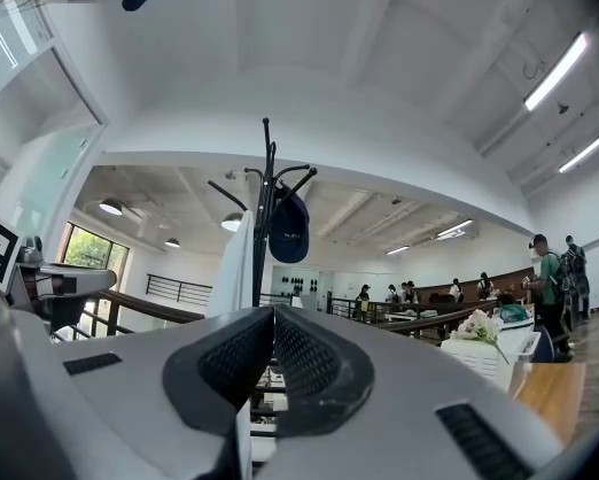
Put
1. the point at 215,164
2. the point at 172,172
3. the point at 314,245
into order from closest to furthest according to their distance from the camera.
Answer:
1. the point at 215,164
2. the point at 172,172
3. the point at 314,245

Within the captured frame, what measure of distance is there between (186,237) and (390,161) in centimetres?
448.2

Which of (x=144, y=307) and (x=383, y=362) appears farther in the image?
(x=144, y=307)

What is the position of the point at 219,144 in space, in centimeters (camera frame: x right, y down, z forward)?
(-55.8, -67.8, 103.9)

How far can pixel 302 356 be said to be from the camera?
8.2 centimetres

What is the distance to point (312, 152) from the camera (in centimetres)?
117.6

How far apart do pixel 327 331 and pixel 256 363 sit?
4.7cm

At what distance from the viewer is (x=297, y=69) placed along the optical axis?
1266 mm

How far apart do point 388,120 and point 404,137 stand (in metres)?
0.244

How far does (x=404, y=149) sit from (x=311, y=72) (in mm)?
1189

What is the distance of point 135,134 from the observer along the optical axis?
0.897m

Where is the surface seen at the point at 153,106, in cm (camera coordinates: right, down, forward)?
(-131.1, -120.5, 97.9)

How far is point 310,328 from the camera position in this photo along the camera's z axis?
83 mm

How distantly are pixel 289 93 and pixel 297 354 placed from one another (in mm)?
1901

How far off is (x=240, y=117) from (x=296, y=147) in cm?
54.7

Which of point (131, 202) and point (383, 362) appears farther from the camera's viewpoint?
point (131, 202)

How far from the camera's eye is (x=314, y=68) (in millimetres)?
1257

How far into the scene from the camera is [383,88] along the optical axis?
1394 millimetres

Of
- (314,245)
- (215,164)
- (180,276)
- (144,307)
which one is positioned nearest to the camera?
(144,307)

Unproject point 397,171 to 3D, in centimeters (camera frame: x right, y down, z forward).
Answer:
(82.2, -54.4, 129.3)

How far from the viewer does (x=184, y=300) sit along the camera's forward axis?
3548 mm

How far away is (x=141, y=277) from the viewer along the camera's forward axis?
317.8 cm

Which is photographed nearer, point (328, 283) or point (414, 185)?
point (414, 185)
